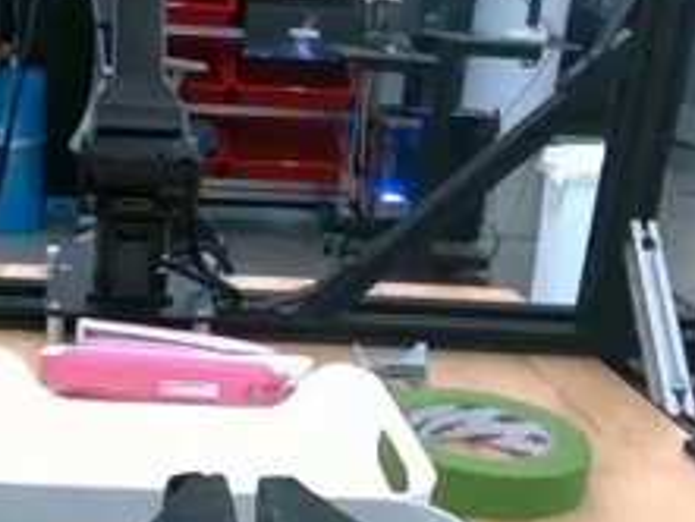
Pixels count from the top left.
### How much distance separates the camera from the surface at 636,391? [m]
The surface at 636,391 sits about 0.756 m away.

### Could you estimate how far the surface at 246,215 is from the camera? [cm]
Estimated at 467.6 cm.

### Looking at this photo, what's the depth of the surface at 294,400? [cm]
Looks like 49.3 cm.

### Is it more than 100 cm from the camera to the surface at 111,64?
No.

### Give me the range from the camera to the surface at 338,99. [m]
It's 4.279 m away.

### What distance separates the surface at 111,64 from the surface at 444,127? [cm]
The distance is about 307.4 cm.

